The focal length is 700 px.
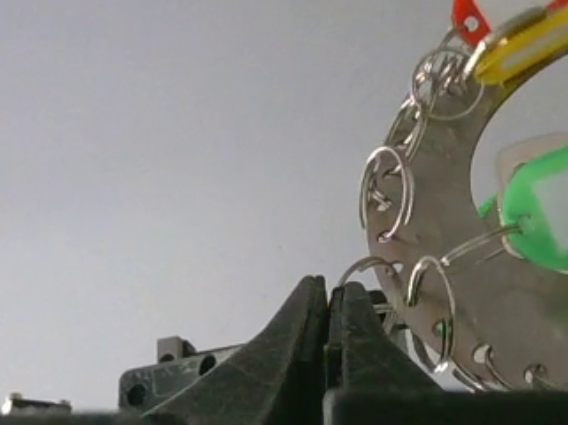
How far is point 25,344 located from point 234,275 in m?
0.249

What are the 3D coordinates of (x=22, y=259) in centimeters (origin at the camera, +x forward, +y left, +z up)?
(79.7, 28.5, -5.1)

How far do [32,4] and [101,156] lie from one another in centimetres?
18.7

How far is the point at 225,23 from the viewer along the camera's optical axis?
2.464ft

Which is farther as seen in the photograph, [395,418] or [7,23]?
[7,23]

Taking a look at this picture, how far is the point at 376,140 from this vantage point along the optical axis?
28.14 inches

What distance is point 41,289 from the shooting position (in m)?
0.792

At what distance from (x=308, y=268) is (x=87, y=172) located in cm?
26.3

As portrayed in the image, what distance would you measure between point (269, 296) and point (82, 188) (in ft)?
0.779

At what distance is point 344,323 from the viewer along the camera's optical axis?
0.381 ft

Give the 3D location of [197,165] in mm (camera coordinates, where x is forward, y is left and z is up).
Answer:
(755, 90, 50)

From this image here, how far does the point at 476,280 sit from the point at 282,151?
583 millimetres

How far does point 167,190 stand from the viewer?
76.1 centimetres

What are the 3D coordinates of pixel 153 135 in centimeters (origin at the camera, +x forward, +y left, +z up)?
(76.5, 13.8, 8.3)

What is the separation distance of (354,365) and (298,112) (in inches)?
25.65

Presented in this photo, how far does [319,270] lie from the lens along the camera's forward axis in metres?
0.726

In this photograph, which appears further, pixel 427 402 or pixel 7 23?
pixel 7 23

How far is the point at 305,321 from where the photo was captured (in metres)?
0.116

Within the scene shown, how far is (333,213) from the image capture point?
2.372ft

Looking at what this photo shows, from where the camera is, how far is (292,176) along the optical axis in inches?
28.85
